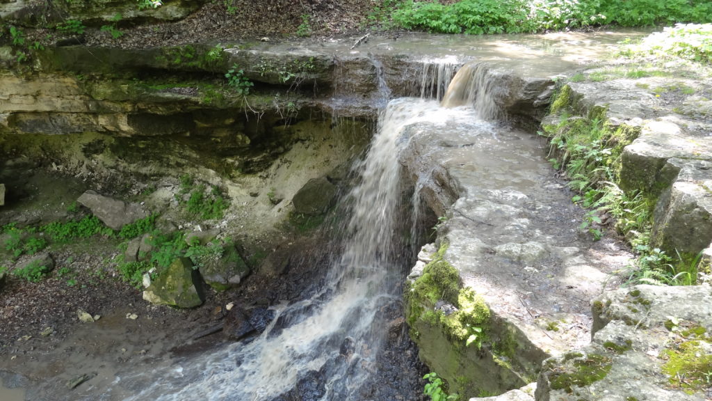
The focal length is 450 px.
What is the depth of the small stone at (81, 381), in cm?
617.2
